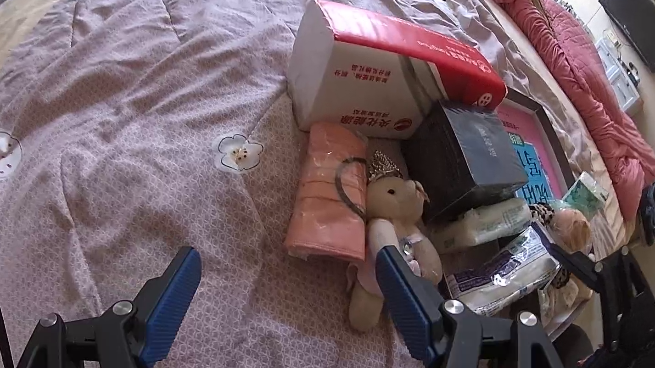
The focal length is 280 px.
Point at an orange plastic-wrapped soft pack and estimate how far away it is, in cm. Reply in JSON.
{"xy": [327, 220], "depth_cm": 15.5}
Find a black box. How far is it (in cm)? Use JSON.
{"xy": [465, 162], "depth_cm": 16.2}
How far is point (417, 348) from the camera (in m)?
0.07
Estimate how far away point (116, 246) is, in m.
0.14
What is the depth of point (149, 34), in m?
0.22
